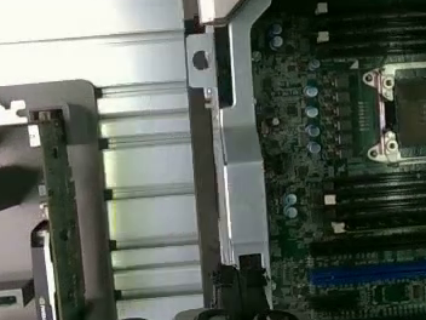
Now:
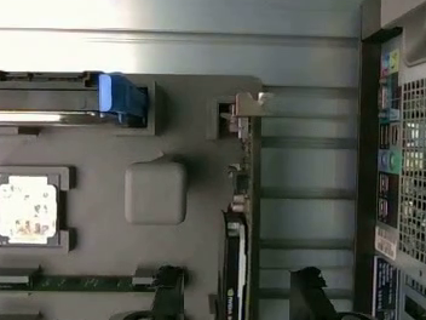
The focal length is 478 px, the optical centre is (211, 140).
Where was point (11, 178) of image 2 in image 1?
out of view
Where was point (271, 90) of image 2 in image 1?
[109, 91]
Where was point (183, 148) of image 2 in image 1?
[20, 158]
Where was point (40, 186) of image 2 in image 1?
out of view
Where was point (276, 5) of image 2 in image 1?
[101, 5]
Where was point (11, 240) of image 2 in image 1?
out of view
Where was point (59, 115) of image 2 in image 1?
out of view
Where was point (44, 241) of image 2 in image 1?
out of view
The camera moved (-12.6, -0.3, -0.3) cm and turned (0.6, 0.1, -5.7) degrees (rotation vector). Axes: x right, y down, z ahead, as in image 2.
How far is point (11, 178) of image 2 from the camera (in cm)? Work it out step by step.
In image 1: out of view, so can't triangulate
Estimated depth ≈ 35.1 cm
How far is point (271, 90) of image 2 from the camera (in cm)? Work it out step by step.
In image 1: (109, 91)
Lens distortion: small
Corrected for the turn = (109, 91) rotated by (-0.6, -0.1, 5.7) degrees = (113, 86)
Shift in x = 113 − 271 = -158 px
Pixels from centre = 113 − 211 = -98 px
Depth = (focal length × move right − pixels from centre × move ahead) / shift = (478 × (-12.6) − (-98) × (-0.3)) / (-158) = (-6022.8 − 29.4) / (-158) = -6052.2 / (-158) = 38.3 cm
